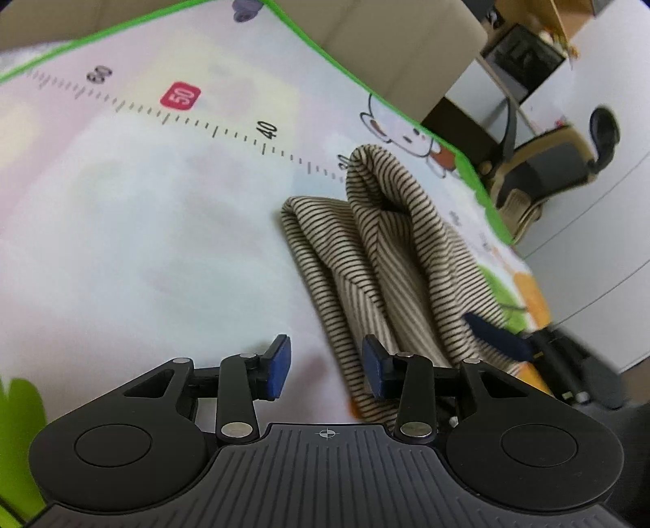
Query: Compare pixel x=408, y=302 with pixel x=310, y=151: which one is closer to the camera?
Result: pixel x=408, y=302
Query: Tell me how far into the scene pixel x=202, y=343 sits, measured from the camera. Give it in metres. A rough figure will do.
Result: about 0.15 m
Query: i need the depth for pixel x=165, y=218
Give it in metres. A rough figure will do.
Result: about 0.18 m
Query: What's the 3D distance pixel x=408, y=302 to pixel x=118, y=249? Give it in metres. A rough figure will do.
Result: about 0.17 m
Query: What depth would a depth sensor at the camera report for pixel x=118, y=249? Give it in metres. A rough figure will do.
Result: about 0.15 m
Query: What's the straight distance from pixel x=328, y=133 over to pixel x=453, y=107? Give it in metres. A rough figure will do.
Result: about 0.63 m
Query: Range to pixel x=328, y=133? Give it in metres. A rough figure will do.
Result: about 0.36 m
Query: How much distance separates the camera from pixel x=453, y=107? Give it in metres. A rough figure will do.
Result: about 0.75 m
